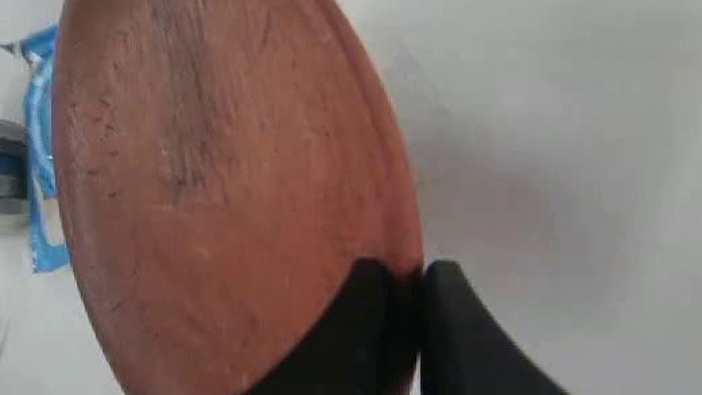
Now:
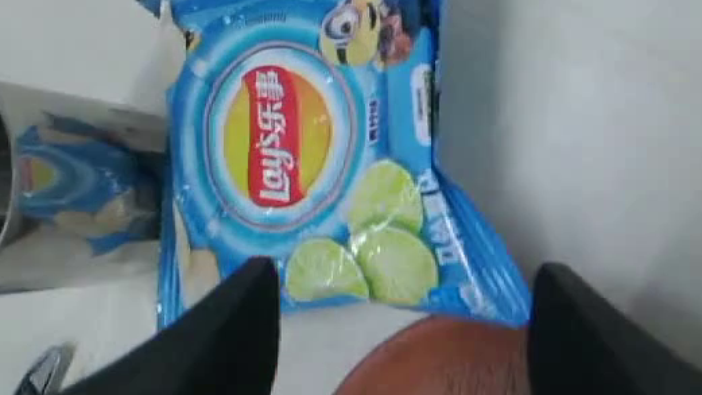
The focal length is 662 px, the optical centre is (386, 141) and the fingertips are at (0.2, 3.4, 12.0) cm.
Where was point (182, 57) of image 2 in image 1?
[29, 77]
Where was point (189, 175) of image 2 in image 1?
[38, 151]
